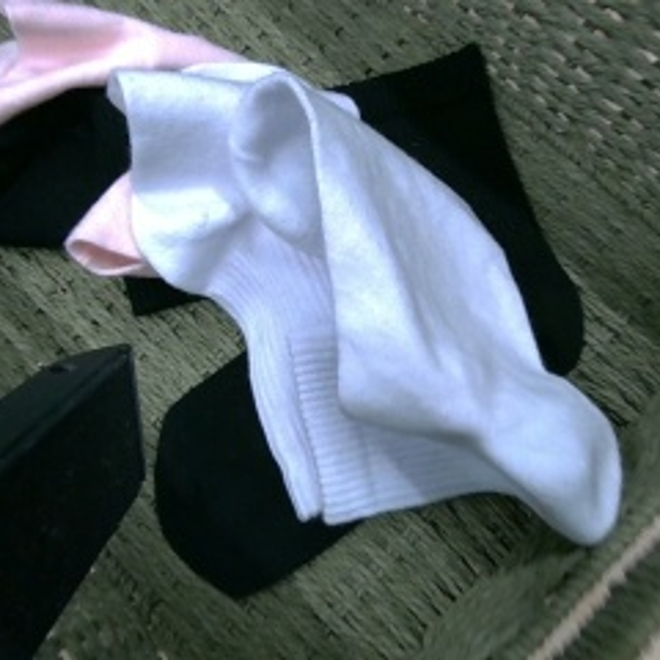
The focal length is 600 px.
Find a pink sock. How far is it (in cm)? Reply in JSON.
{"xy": [75, 42], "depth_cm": 23.3}
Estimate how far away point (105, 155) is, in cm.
24.7
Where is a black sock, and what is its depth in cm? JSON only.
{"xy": [237, 534], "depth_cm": 22.1}
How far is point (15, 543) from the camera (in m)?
0.062
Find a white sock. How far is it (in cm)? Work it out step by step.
Position in the image: (295, 221)
Edges: (251, 374), (481, 229)
Size in the image = √((481 − 251)² + (374 − 229)²) = 272 px
Physical size ≈ 10.0 cm
Depth = focal length × physical size ÷ size in the image = 600 × 10.0 ÷ 272 = 22.1 cm
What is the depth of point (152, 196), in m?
0.208
